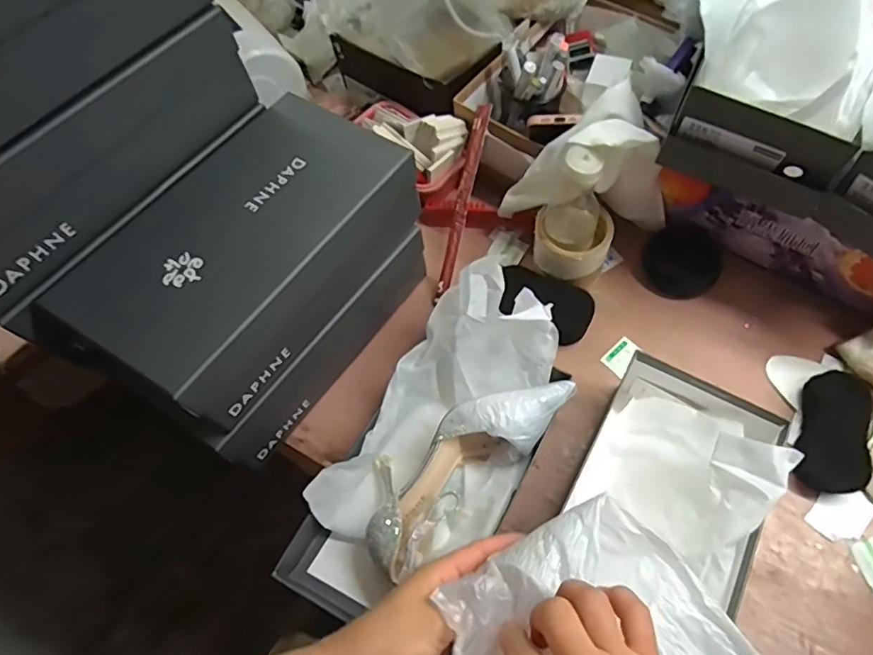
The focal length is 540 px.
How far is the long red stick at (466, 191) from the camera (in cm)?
65.9
